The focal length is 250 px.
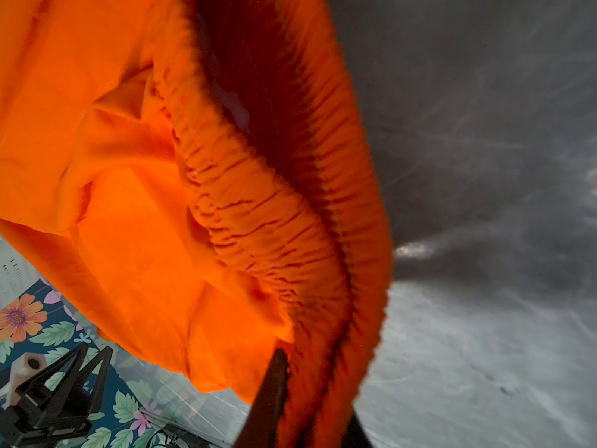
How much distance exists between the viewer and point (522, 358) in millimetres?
86

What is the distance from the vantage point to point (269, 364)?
3.33 inches

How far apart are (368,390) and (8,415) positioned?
1.454ft

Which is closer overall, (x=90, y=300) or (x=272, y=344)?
(x=272, y=344)

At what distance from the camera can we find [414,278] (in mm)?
94

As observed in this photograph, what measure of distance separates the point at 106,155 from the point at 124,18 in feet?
0.205

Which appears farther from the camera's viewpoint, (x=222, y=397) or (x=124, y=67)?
(x=222, y=397)

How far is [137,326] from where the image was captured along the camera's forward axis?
0.267m

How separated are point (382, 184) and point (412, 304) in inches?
1.86

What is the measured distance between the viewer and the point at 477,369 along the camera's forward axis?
0.097m

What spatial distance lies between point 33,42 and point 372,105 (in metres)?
0.185

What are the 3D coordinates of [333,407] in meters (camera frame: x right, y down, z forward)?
(0.009, 0.044, 0.066)

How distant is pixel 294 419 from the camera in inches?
2.59

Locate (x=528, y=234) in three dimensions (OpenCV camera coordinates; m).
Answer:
(0.064, 0.003, 0.070)

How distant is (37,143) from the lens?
7.23 inches

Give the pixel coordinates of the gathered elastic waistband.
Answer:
[275, 232]

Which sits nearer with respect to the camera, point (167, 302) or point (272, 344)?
point (272, 344)

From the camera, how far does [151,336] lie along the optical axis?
0.856 ft
